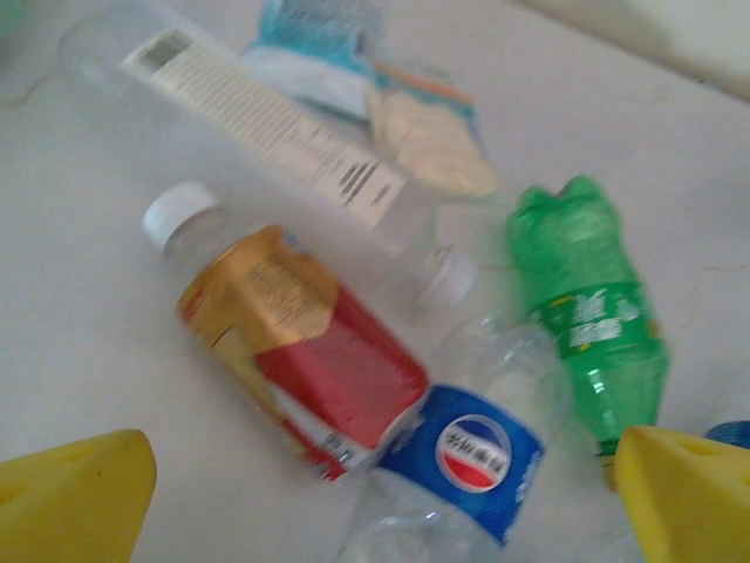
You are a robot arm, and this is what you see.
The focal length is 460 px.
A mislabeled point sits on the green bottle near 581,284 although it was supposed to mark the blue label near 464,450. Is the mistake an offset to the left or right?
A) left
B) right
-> B)
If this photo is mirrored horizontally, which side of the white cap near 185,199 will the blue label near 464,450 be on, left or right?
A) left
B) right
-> A)
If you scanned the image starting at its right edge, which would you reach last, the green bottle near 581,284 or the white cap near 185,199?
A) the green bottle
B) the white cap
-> B)
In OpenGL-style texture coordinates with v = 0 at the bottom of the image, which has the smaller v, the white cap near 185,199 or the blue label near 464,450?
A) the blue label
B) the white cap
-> A)
